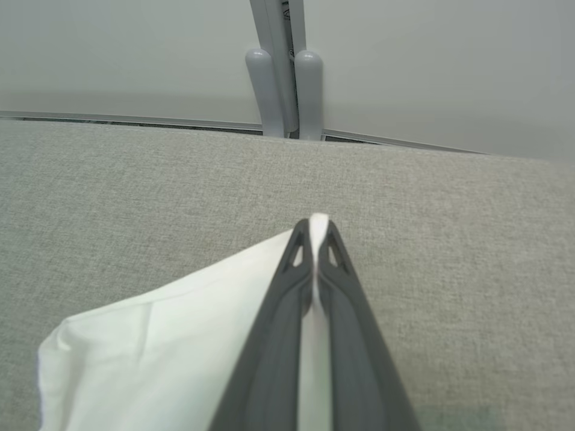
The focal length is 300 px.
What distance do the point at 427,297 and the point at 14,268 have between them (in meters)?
0.241

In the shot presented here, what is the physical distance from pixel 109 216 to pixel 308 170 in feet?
0.429

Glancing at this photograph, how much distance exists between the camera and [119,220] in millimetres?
196

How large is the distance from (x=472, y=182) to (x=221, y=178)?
167mm

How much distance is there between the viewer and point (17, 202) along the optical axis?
213 mm

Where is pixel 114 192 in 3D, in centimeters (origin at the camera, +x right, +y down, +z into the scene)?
(-11.6, -1.5, 20.9)

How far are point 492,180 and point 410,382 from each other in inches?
5.42

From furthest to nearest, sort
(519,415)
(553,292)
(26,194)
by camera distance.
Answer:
(26,194) > (553,292) > (519,415)

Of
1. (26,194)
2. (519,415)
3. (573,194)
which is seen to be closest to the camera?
(519,415)

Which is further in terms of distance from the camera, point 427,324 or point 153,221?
point 153,221

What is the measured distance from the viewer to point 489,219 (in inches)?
6.81

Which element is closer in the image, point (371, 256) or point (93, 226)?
point (371, 256)

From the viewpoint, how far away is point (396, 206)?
0.184 metres

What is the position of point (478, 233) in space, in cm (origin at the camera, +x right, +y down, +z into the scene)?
(11.7, 1.1, 16.8)

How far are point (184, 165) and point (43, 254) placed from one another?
0.099 metres

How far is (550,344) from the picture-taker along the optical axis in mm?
135

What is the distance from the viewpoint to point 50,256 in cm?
18.8

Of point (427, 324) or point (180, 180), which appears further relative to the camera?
point (180, 180)

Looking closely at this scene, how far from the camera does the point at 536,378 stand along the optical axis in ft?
0.425

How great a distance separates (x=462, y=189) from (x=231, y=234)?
0.152 m

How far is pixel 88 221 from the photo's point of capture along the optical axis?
0.650ft

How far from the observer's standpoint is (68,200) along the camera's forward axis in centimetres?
20.9

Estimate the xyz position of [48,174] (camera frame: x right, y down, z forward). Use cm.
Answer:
(-17.2, -2.9, 22.4)
